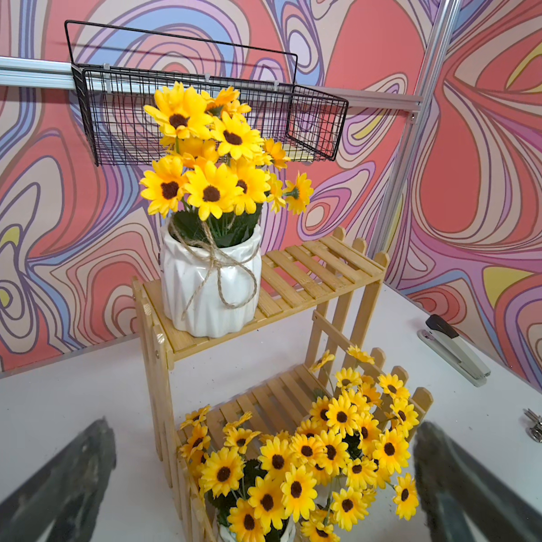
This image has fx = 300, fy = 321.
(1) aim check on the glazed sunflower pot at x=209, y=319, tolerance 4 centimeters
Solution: no
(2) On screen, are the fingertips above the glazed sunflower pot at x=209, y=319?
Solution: no
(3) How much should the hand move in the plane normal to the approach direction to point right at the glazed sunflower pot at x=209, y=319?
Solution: left: 4.0 centimeters, down: 6.2 centimeters
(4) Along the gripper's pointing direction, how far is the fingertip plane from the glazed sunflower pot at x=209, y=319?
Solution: approx. 14.4 centimeters
